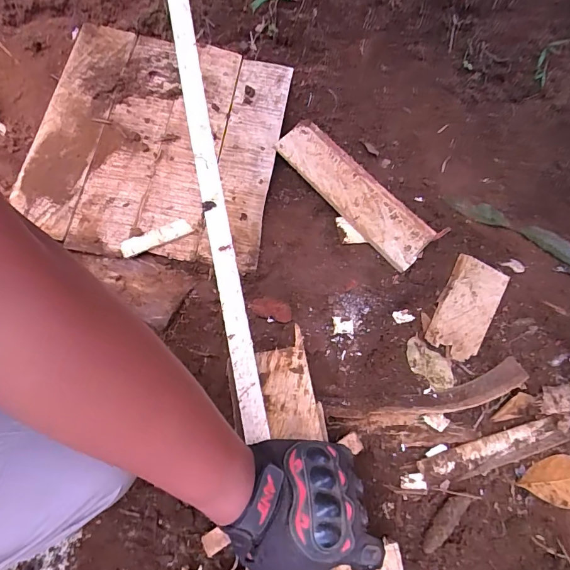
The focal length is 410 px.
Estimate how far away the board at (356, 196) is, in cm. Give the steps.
Opposite edges: (286, 135), (420, 254)
Real size ≈ 27.7 cm
Size in the image = √((420 - 286)² + (254 - 135)²) = 179 px
Distance from the camera = focal length · real size / size in the image = 410 · 27.7 / 179 = 63.4 cm
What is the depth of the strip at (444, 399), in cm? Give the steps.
Opposite edges: (332, 424), (527, 372)
Real size ≈ 24.5 cm
Size in the image = √((527 - 332)² + (424 - 372)²) = 202 px
Distance from the camera = focal length · real size / size in the image = 410 · 24.5 / 202 = 49.7 cm
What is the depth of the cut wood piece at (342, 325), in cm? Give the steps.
Opposite edges: (333, 326), (353, 326)
Real size ≈ 2.7 cm
Size in the image = 353 - 333 = 20 px
Distance from the camera = focal length · real size / size in the image = 410 · 2.7 / 20 = 55.4 cm
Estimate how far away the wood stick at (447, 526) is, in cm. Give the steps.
Opposite edges: (462, 495), (425, 554)
Real size ≈ 7.3 cm
Size in the image = √((462 - 425)² + (554 - 495)²) = 70 px
Distance from the camera = focal length · real size / size in the image = 410 · 7.3 / 70 = 42.8 cm
